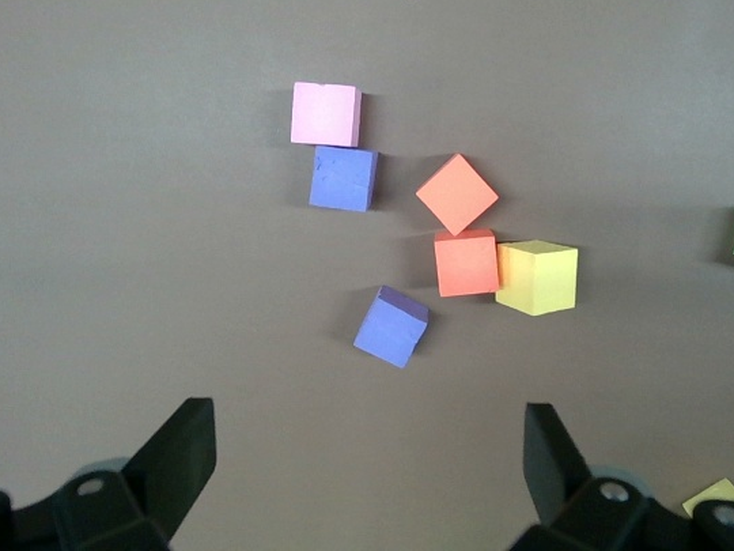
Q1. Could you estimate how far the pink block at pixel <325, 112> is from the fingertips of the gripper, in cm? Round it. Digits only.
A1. 41

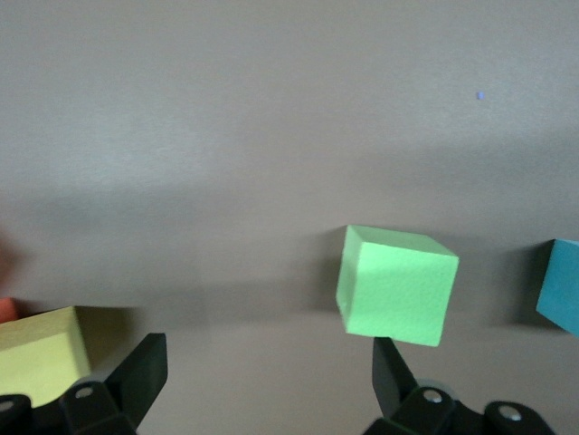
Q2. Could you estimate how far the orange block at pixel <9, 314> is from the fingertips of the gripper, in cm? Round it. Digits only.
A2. 26

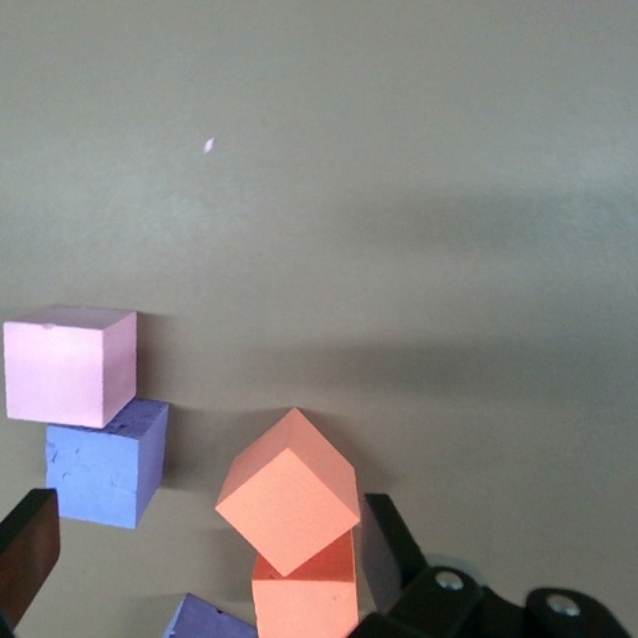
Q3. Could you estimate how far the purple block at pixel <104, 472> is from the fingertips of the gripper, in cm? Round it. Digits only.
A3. 17

